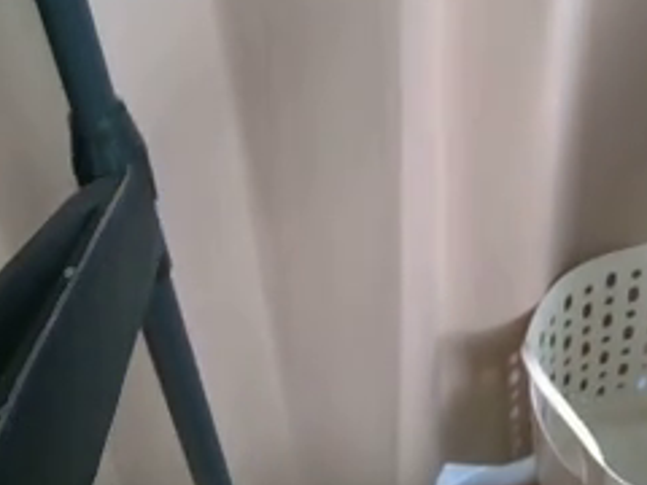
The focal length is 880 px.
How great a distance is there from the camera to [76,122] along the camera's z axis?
0.403 meters

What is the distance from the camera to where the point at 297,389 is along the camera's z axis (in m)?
0.978

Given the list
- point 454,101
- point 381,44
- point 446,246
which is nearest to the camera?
point 381,44

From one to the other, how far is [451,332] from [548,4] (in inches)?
16.54

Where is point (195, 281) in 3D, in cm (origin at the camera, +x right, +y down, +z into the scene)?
(-10.9, 3.3, 78.5)

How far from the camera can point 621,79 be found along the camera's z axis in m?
0.865

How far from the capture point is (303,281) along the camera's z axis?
0.865 metres

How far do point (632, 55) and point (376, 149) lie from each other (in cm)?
30.2

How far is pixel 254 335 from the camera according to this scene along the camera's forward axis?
902 mm

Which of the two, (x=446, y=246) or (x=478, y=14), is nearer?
(x=478, y=14)

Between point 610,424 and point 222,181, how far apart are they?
716 mm

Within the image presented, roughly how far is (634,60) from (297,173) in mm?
362

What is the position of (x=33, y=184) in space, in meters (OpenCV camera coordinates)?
(-0.211, -0.043, 0.680)

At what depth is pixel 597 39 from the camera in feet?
2.674

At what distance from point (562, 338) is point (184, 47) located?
0.616 m

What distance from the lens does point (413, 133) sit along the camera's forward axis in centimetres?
75.2

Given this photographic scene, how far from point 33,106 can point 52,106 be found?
14mm

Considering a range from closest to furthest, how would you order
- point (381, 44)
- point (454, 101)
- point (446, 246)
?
point (381, 44) → point (454, 101) → point (446, 246)

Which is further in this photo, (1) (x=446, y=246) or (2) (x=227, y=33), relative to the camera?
(1) (x=446, y=246)

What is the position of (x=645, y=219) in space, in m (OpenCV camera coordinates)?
(0.386, -0.028, 1.029)

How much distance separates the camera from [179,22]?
26.80 inches

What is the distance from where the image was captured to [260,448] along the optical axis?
977 millimetres
